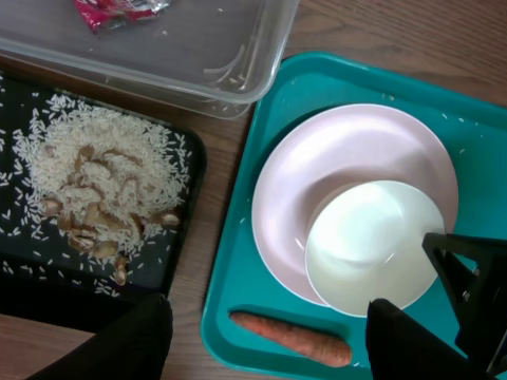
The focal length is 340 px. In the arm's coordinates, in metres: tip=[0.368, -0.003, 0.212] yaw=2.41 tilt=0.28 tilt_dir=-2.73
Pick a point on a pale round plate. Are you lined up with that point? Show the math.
Pale round plate: at (361, 143)
Going straight down, the gripper lands at: (241, 181)
Offset right in the image: about 0.104 m
Offset up in the image: about 0.033 m
Image right, in the arm's axes = (cos(yaw), sin(yaw)) = (cos(2.41), sin(2.41)) = (-0.744, 0.668)
Image up, in the arm's axes = (-sin(yaw), cos(yaw)) = (-0.668, -0.744)
Move = offset right * image right + offset up * image up = 0.104 * (-0.744, 0.668) + 0.033 * (-0.668, -0.744) = (-0.099, 0.045) m
Goal = tip + move = (0.368, -0.003) + (-0.099, 0.045) = (0.269, 0.042) m
Distance to move = sqrt((-0.099)^2 + 0.045^2) = 0.109 m
Lined up (within 0.02 m)? 0.109 >= 0.02, so no
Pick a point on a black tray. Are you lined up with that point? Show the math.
Black tray: at (56, 301)
Going straight down, the gripper lands at: (241, 181)
Offset right in the image: about -0.170 m
Offset up in the image: about -0.111 m
Image right, in the arm's axes = (cos(yaw), sin(yaw)) = (cos(2.41), sin(2.41)) = (-0.744, 0.668)
Image up, in the arm's axes = (-sin(yaw), cos(yaw)) = (-0.668, -0.744)
Move = offset right * image right + offset up * image up = -0.170 * (-0.744, 0.668) + (-0.111) * (-0.668, -0.744) = (0.201, -0.031) m
Goal = tip + move = (0.368, -0.003) + (0.201, -0.031) = (0.569, -0.034) m
Distance to move = sqrt(0.201^2 + (-0.031)^2) = 0.203 m
Lined up (within 0.02 m)? 0.203 >= 0.02, so no
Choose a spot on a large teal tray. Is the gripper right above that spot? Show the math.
Large teal tray: at (500, 143)
Going straight down, the gripper lands at: (241, 181)
Offset right in the image: about 0.244 m
Offset up in the image: about 0.032 m
Image right, in the arm's axes = (cos(yaw), sin(yaw)) = (cos(2.41), sin(2.41)) = (-0.744, 0.668)
Image up, in the arm's axes = (-sin(yaw), cos(yaw)) = (-0.668, -0.744)
Move = offset right * image right + offset up * image up = 0.244 * (-0.744, 0.668) + 0.032 * (-0.668, -0.744) = (-0.203, 0.139) m
Goal = tip + move = (0.368, -0.003) + (-0.203, 0.139) = (0.165, 0.136) m
Distance to move = sqrt((-0.203)^2 + 0.139^2) = 0.246 m
Lined up (within 0.02 m)? 0.246 >= 0.02, so no
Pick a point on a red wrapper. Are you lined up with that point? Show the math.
Red wrapper: at (101, 20)
Going straight down, the gripper lands at: (241, 181)
Offset right in the image: about -0.091 m
Offset up in the image: about 0.115 m
Image right, in the arm's axes = (cos(yaw), sin(yaw)) = (cos(2.41), sin(2.41)) = (-0.744, 0.668)
Image up, in the arm's axes = (-sin(yaw), cos(yaw)) = (-0.668, -0.744)
Move = offset right * image right + offset up * image up = -0.091 * (-0.744, 0.668) + 0.115 * (-0.668, -0.744) = (-0.009, -0.146) m
Goal = tip + move = (0.368, -0.003) + (-0.009, -0.146) = (0.359, -0.149) m
Distance to move = sqrt((-0.009)^2 + (-0.146)^2) = 0.146 m
Lined up (within 0.02 m)? 0.146 >= 0.02, so no
